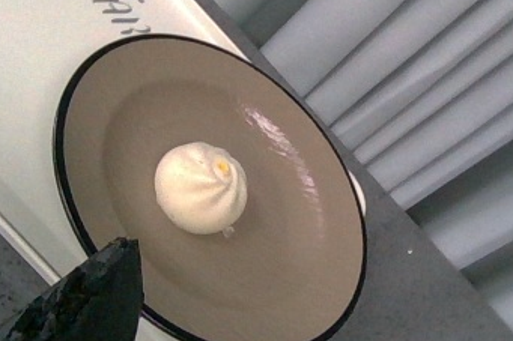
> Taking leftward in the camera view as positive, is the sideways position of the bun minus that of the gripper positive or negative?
positive
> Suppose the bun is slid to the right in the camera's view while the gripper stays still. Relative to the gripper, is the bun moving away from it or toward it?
toward it
